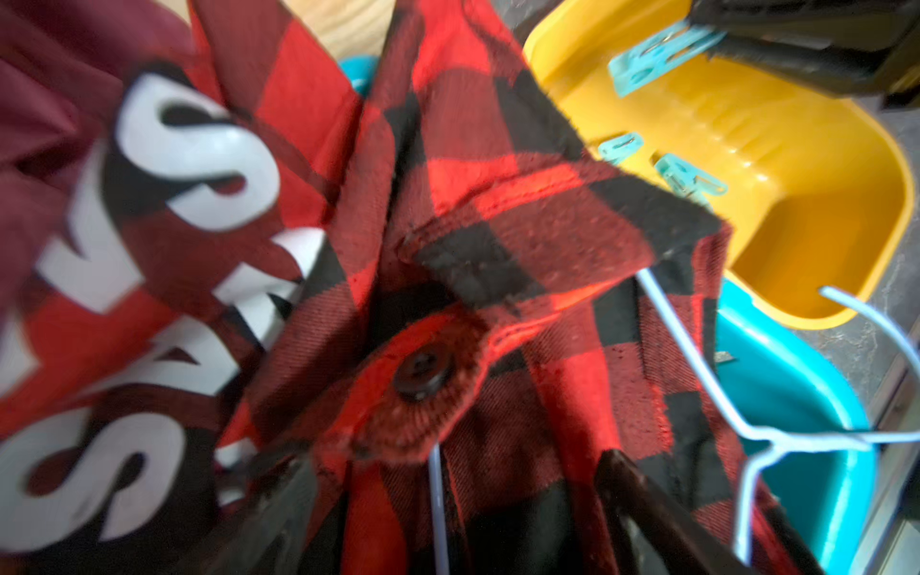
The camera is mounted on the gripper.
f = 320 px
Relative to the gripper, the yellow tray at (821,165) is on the right.
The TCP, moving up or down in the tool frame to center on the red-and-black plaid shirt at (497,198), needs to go 6 centimetres up.
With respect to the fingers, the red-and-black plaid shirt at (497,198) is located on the right.
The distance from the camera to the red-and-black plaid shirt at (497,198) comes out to 10 centimetres.
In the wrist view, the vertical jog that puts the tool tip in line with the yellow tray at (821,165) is 5 centimetres up.
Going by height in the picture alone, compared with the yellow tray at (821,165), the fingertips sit lower.
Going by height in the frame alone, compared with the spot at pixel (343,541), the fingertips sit higher.
